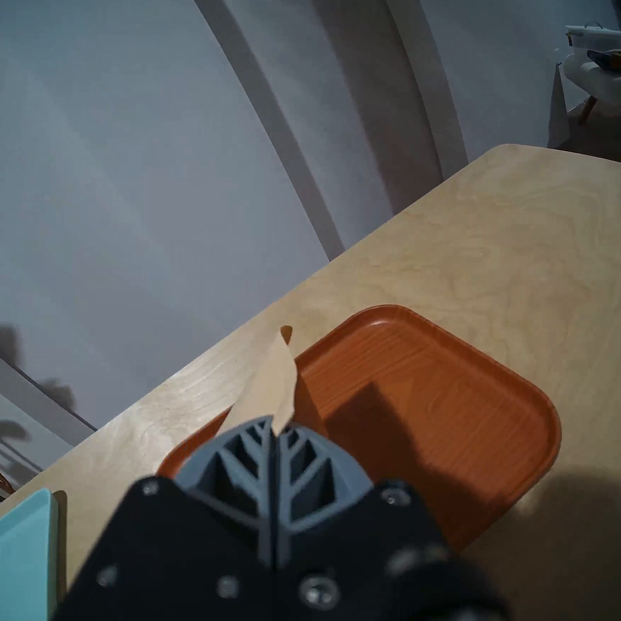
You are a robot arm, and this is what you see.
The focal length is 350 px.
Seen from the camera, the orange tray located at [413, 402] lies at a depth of 21 centimetres.
